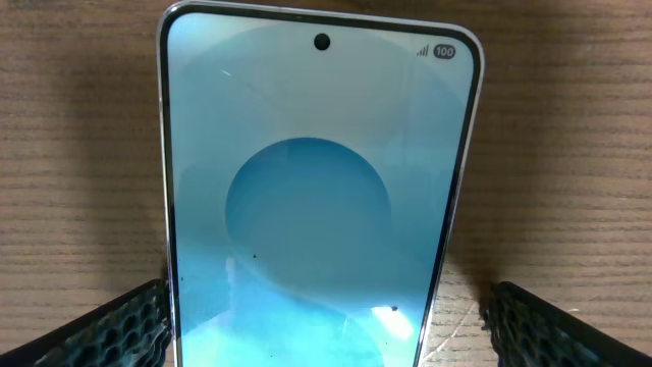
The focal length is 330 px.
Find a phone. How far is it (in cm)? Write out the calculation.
Pixel: (318, 100)
Endpoints: (165, 184), (458, 184)
Size in the image = 458 - 165 = 293 px
Physical size ≈ 7.1 cm
Distance = focal length × physical size / size in the image = 330 × 7.1 / 293 = 8.0 cm
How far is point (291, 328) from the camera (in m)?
0.09
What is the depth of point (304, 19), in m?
0.07
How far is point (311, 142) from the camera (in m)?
0.08
